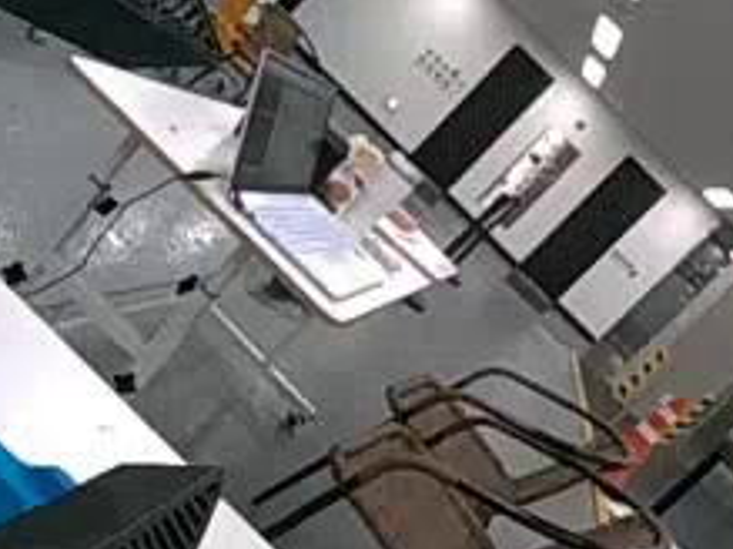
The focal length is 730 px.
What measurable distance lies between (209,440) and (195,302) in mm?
843

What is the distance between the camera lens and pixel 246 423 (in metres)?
2.19

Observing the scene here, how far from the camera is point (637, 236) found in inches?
347.18

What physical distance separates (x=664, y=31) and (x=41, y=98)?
447.4 cm

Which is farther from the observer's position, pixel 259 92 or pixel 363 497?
pixel 363 497

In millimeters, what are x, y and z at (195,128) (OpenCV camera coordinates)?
(-300, -264, 1374)

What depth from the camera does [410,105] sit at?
840.0 centimetres

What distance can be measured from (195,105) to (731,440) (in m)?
1.53

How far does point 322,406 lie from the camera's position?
103.95 inches

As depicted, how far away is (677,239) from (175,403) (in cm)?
813.8

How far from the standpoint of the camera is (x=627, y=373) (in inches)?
308.46

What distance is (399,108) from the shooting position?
8420 millimetres

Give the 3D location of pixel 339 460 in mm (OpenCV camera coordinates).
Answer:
(-44, 344, 1379)

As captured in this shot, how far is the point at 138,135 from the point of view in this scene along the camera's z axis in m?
1.18

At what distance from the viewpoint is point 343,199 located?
1.68 meters

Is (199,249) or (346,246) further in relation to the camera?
(199,249)

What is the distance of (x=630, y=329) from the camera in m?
9.10

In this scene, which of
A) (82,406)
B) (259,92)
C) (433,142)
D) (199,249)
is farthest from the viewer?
(433,142)

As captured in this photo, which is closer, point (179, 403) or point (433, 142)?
point (179, 403)

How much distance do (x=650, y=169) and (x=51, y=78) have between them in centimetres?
724.9

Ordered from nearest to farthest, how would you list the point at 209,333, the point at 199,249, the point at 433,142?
the point at 209,333 → the point at 199,249 → the point at 433,142

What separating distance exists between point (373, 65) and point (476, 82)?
47.88 inches

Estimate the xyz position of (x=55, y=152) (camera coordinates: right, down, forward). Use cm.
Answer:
(-106.0, -42.6, 271.4)
